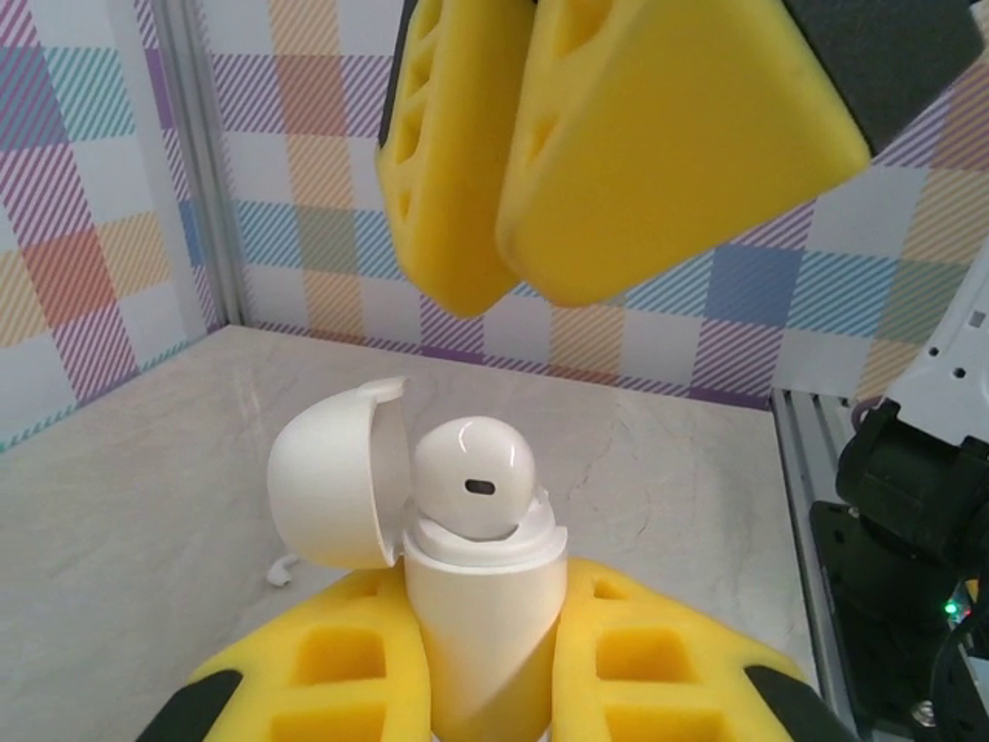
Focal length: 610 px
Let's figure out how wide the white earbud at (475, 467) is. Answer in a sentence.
The white earbud at (475, 467) has a width of 0.6 in.
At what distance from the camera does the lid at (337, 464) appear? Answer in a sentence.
The depth of the lid at (337, 464) is 2.6 in.
